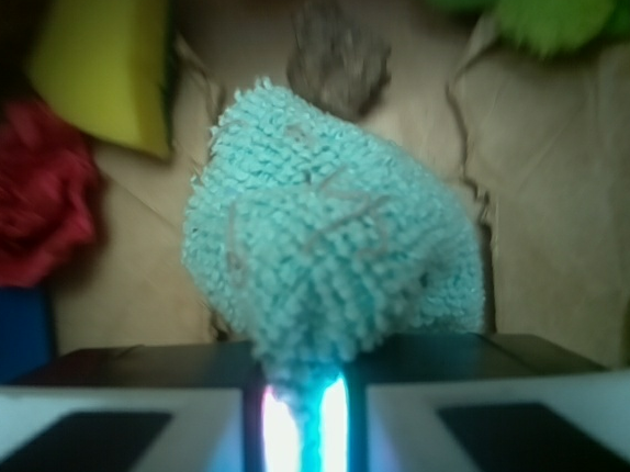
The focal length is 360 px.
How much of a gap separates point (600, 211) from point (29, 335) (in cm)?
22.2

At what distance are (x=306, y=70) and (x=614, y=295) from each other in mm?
145

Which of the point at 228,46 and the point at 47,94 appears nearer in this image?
the point at 47,94

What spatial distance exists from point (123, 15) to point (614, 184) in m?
0.184

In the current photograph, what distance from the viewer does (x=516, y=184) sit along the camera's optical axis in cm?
14.1

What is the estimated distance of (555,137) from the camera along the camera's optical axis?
0.141 m

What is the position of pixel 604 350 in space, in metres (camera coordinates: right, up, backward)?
(0.114, -0.045, -0.138)

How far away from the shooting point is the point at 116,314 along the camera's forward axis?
0.431ft

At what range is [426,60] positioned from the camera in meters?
0.141

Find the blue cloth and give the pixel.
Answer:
[326, 256]

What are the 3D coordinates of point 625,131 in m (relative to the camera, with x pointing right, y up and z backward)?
(0.120, 0.040, -0.134)

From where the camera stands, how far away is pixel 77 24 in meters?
0.099

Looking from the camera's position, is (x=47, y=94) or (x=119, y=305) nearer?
(x=47, y=94)

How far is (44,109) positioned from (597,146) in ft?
0.668

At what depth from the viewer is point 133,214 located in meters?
0.134

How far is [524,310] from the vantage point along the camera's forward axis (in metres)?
0.136

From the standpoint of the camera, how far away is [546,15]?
0.355 feet
